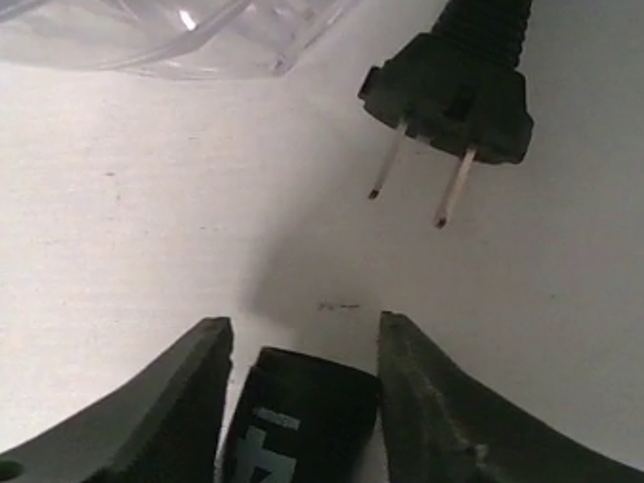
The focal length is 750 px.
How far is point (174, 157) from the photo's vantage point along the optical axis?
0.527 ft

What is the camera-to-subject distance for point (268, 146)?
15.6 centimetres

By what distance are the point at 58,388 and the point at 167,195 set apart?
52 mm

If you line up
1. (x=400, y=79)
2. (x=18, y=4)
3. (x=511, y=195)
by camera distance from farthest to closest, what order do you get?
1. (x=511, y=195)
2. (x=400, y=79)
3. (x=18, y=4)

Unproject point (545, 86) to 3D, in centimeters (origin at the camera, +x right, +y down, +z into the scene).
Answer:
(4.2, -2.9, 14.2)

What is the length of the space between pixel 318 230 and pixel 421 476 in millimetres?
66

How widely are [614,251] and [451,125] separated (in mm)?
43

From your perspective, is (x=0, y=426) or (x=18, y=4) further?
(x=0, y=426)

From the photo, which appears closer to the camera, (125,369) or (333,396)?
(333,396)

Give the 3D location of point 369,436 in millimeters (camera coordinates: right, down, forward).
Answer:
(8, 35, 134)

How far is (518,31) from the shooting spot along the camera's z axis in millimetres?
124

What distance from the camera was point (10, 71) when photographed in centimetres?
17.0

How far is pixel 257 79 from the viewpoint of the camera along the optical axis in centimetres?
15.6

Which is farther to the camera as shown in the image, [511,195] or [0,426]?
[0,426]

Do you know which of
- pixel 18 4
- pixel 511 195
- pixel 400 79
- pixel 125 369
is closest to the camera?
pixel 18 4

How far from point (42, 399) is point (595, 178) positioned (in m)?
0.129

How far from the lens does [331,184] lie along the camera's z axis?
0.501 feet

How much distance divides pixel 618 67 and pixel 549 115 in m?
0.015

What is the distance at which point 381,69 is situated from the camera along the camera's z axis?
0.418ft

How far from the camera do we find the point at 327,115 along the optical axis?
15.2 centimetres

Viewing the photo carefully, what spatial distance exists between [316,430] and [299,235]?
0.044 metres

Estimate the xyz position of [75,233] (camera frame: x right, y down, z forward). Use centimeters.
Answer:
(-5.6, -0.2, 16.7)

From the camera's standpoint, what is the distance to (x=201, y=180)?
16.0 cm
